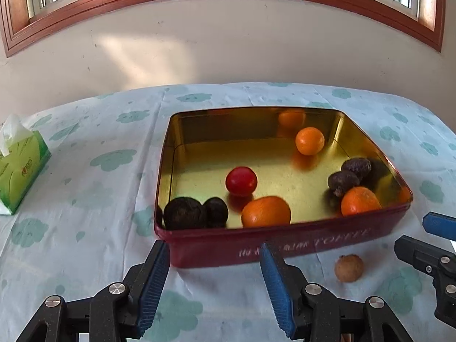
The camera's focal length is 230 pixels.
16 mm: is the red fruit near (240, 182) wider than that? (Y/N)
Y
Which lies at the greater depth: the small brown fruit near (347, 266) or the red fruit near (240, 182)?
The red fruit is the farther one.
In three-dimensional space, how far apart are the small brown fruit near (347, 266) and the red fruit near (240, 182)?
Estimated: 124 mm.
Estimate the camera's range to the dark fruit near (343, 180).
Approximately 199 mm.
